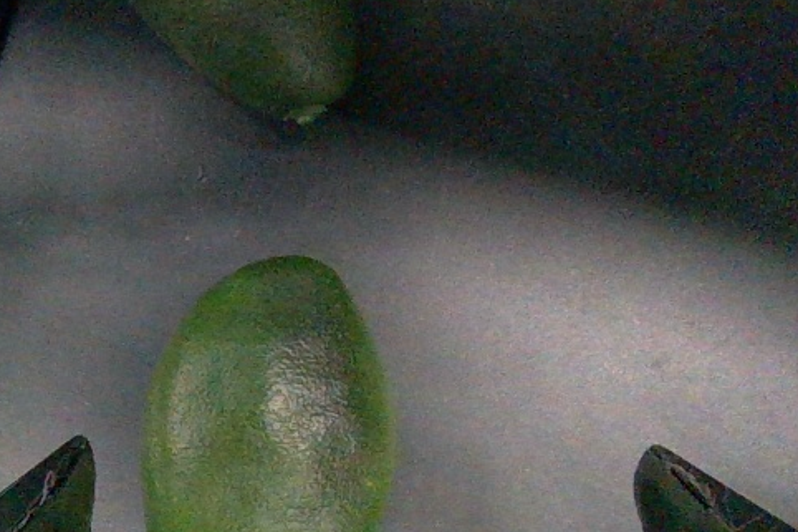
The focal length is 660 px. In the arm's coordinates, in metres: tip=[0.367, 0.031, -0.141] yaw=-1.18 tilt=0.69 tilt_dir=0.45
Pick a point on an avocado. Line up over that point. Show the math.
Avocado: at (269, 478)
Going straight down, the gripper lands at: (355, 456)
Error right in the image ≈ -0.017 m
Error up in the image ≈ -0.004 m
Image right, in the arm's axes = (cos(yaw), sin(yaw)) = (cos(-1.18), sin(-1.18)) = (0.381, -0.925)
Image up, in the arm's axes = (-sin(yaw), cos(yaw)) = (0.925, 0.381)
Move = error right × image right + error up × image up = -0.017 × (0.381, -0.925) + (-0.004) × (0.925, 0.381) = (-0.010, 0.014) m
Goal = tip + move = (0.367, 0.031) + (-0.010, 0.014) = (0.357, 0.045) m
Distance to move = √((-0.010)² + 0.014²) = 0.017 m
Lined up before the move (within 0.02 m)? 0.017 < 0.02, so yes
